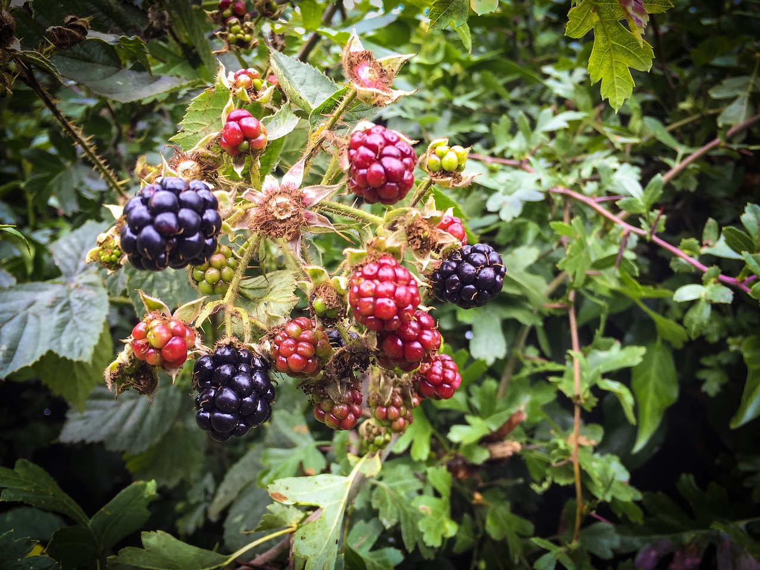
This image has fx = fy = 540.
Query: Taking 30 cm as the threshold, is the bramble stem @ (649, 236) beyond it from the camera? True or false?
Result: False
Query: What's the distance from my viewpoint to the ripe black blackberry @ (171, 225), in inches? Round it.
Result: 4
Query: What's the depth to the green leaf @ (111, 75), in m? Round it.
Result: 0.15
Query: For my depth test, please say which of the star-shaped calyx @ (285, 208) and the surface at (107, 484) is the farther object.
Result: surface at (107, 484)
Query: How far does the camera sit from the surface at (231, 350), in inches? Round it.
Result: 4
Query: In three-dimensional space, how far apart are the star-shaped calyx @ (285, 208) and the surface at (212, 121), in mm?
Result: 31
